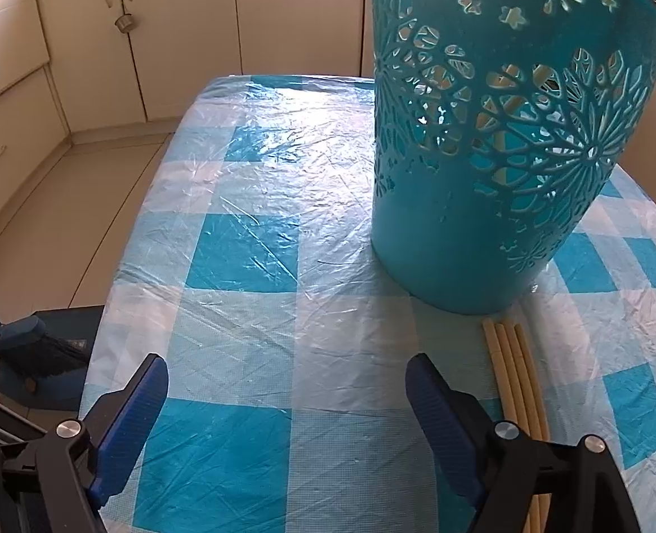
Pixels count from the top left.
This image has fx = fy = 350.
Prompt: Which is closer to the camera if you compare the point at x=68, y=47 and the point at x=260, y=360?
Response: point at x=260, y=360

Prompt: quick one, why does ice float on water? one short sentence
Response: Ice floats because it is less dense than liquid water.

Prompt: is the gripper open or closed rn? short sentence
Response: The gripper is open.

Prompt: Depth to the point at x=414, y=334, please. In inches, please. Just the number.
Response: 6.0

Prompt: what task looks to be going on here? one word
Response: Grasping

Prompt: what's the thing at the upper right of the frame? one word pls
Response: Basket

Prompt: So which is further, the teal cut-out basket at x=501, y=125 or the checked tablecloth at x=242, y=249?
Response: checked tablecloth

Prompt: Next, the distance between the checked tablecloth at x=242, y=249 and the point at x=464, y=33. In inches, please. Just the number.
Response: 5.7

